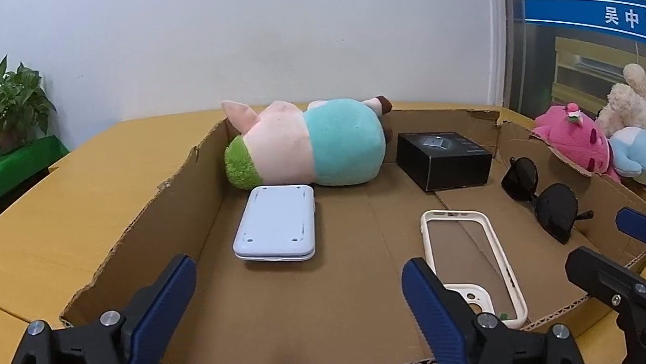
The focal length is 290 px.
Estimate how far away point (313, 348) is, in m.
0.155
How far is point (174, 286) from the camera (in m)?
0.086
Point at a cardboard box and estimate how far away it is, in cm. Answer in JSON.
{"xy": [321, 339], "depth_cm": 16.1}
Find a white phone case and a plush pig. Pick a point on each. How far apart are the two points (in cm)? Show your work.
White phone case: at (277, 228), depth ~ 23.0 cm
Plush pig: at (334, 143), depth ~ 29.8 cm
Difference across the image ~ 9.3 cm
Depth difference = 29.8 - 23.0 = 6.8 cm
Total distance = sqrt(difference across the image**2 + depth difference**2) = sqrt(9.3**2 + 6.8**2) = 11.5 cm
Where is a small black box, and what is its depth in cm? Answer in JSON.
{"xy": [439, 160], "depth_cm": 30.0}
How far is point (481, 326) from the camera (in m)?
0.061
